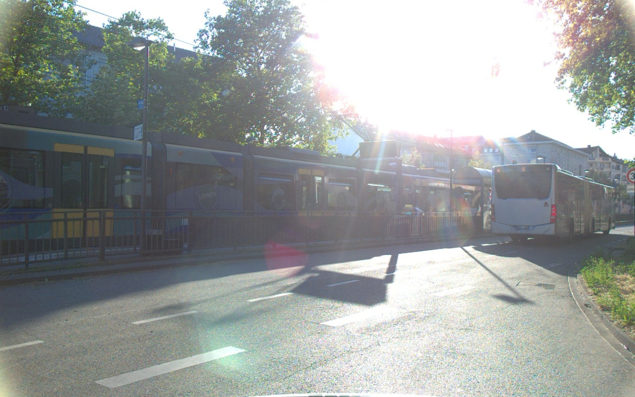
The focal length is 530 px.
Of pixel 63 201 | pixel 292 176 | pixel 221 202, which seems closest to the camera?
pixel 63 201

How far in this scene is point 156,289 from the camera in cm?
869

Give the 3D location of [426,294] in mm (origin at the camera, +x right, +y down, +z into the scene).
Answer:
(1735, 1575, 8895)

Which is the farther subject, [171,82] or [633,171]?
[171,82]

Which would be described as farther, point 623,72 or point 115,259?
point 623,72

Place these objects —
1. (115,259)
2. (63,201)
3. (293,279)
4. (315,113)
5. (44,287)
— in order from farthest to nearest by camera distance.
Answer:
1. (315,113)
2. (63,201)
3. (115,259)
4. (293,279)
5. (44,287)

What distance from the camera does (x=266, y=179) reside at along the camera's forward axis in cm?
1804

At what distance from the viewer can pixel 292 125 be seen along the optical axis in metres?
36.9

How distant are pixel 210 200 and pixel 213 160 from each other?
117cm

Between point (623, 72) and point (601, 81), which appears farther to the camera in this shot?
point (623, 72)

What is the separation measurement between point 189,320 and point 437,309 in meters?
3.44

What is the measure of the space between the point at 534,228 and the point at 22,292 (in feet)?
57.4

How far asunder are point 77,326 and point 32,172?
6.88 metres

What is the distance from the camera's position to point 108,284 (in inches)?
358

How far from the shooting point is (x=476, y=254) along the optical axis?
16276mm

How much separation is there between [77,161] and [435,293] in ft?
29.2

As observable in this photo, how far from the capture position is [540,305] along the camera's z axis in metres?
8.19

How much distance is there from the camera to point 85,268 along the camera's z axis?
1004cm

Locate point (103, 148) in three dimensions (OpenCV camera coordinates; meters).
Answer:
(-5.46, -1.12, 13.28)

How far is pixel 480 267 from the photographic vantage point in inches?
511

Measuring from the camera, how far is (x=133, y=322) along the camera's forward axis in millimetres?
6573

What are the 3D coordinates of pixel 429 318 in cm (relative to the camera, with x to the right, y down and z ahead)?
(140, 153, 700)

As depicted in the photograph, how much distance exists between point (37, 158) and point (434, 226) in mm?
15212
